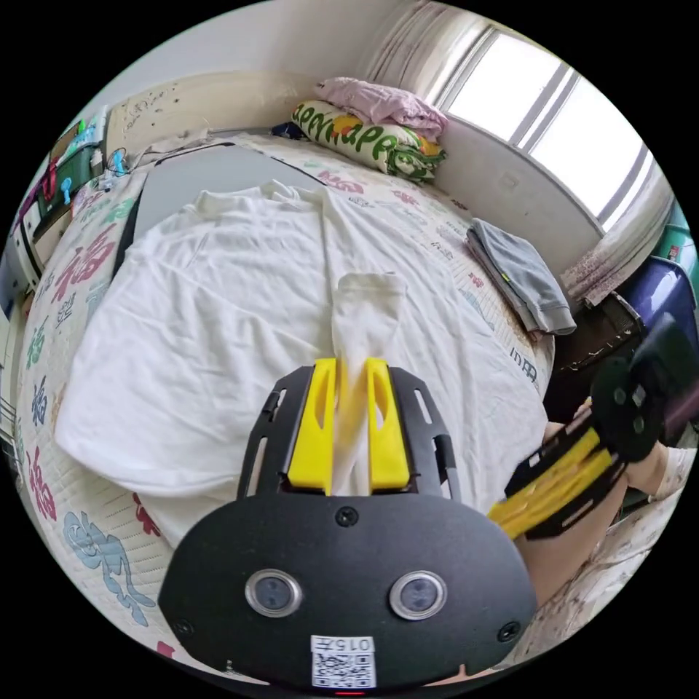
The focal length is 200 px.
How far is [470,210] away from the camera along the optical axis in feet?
3.929

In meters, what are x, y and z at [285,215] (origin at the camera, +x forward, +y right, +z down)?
(0.352, -0.139, -0.291)

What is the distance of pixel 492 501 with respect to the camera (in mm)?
218

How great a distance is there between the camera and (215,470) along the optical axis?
158mm

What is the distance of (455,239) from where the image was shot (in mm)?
678

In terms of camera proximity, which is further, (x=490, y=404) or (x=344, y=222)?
(x=344, y=222)

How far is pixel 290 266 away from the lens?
29.3 centimetres

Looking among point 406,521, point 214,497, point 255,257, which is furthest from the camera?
point 255,257

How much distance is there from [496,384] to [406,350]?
196 mm

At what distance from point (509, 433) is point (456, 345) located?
0.618ft

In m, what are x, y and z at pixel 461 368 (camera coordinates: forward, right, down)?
(0.297, 0.172, 0.017)

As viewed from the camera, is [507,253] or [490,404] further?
[507,253]

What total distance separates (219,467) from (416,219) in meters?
0.857

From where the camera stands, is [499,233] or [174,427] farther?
[499,233]

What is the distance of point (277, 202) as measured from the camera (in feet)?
1.207

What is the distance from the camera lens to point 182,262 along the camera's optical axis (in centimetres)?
22.8

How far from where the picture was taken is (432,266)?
40.7 centimetres

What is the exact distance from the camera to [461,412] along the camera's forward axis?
0.262 meters

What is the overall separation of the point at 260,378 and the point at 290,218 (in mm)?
344

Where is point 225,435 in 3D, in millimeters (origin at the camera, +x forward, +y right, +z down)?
(162, -119, 73)

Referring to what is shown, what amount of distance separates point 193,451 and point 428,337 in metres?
0.340

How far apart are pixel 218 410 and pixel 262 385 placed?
52 millimetres

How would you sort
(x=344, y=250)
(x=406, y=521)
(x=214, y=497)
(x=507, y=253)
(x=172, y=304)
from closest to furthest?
1. (x=406, y=521)
2. (x=214, y=497)
3. (x=172, y=304)
4. (x=344, y=250)
5. (x=507, y=253)
